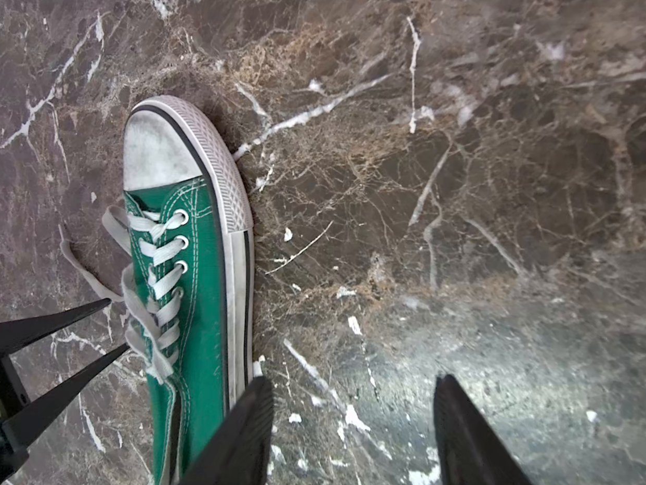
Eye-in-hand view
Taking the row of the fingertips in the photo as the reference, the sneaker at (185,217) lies above it.
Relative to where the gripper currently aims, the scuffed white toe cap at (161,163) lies 118 mm to the left and 5 mm up.
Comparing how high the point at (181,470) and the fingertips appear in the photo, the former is lower.
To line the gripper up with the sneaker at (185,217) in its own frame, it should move 104 mm to the left and 25 mm down.
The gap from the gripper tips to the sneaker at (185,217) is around 171 mm.
